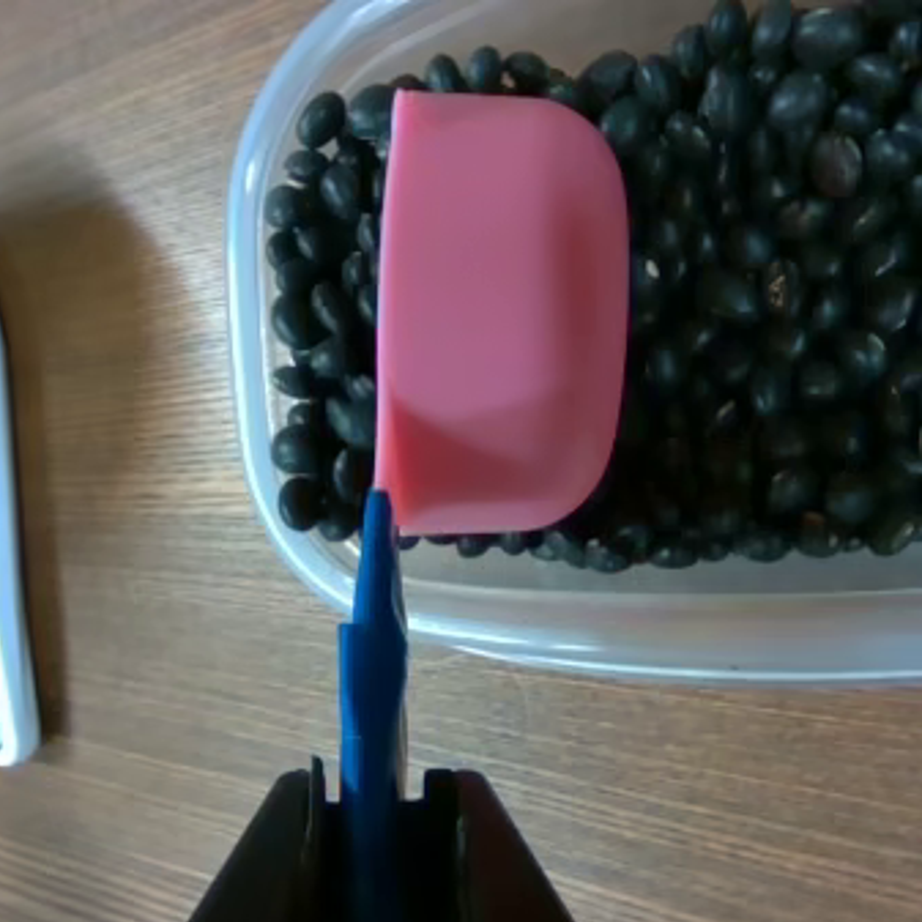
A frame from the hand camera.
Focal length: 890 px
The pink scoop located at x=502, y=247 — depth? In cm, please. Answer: 12.7 centimeters
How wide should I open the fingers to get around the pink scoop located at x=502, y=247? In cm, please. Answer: 3.7 centimeters
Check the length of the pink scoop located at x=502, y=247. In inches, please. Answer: 2.5 inches
